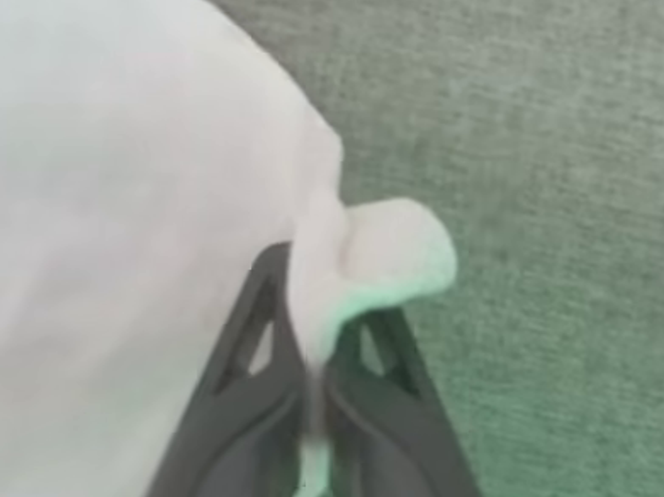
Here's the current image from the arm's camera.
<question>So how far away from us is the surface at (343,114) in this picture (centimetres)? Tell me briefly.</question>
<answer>The surface at (343,114) sits 11.8 centimetres from the camera.</answer>
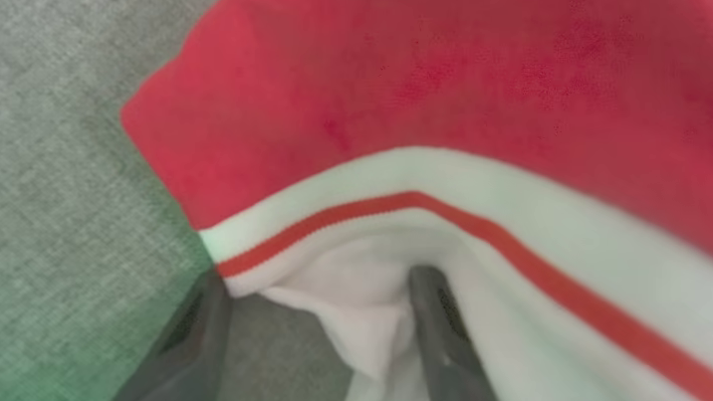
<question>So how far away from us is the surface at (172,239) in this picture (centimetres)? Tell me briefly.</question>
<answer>The surface at (172,239) sits 9.2 centimetres from the camera.</answer>
